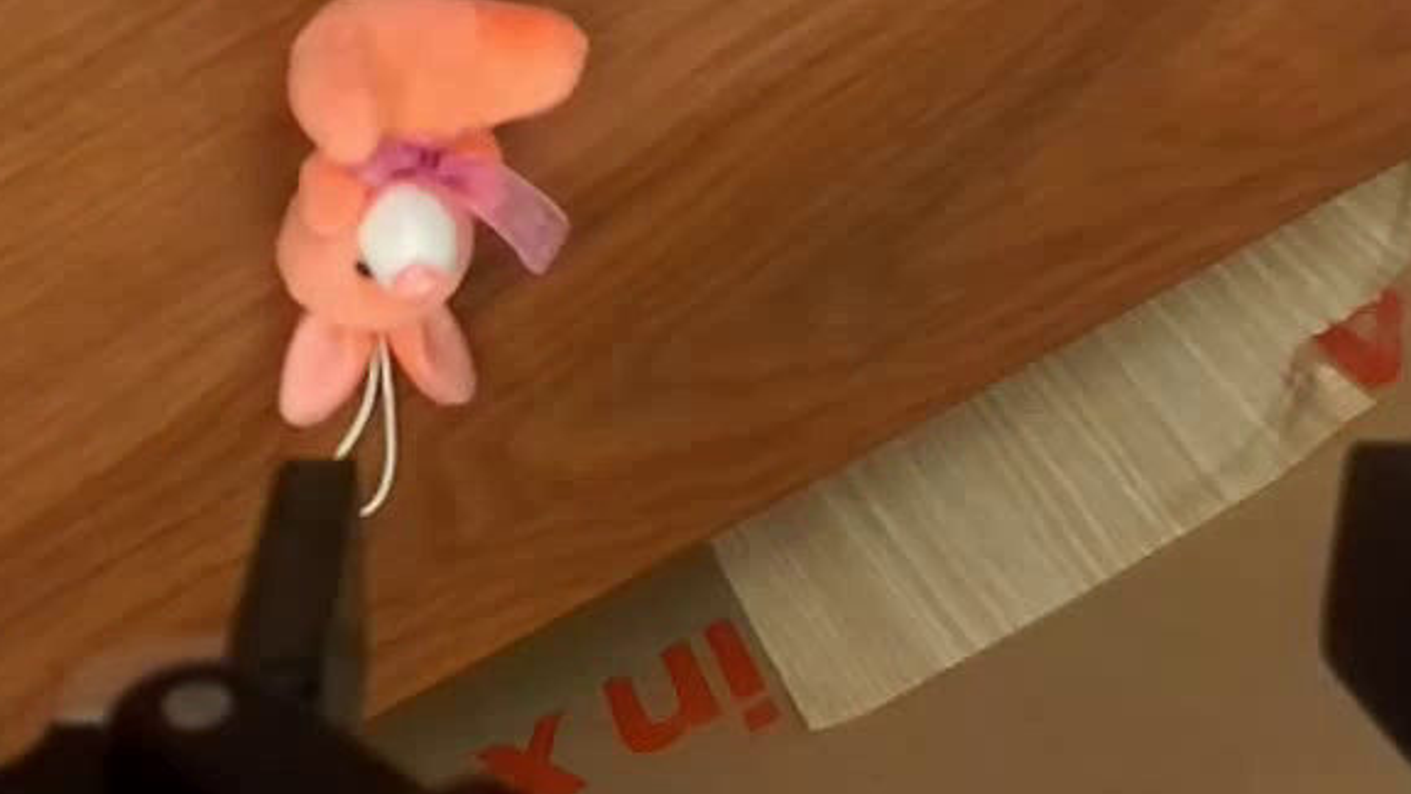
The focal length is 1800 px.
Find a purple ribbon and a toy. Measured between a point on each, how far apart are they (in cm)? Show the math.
Purple ribbon: at (486, 185), depth ≈ 31.4 cm
Toy: at (429, 62), depth ≈ 30.8 cm
Difference across the image ≈ 2.3 cm
Depth difference = 31.4 - 30.8 = 0.6 cm
Straight-line distance = sqrt(difference across the image^2 + depth difference^2) = sqrt(2.3^2 + 0.6^2) = 2.4 cm
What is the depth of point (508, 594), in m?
0.382
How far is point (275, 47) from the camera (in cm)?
33.1
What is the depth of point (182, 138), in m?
0.334
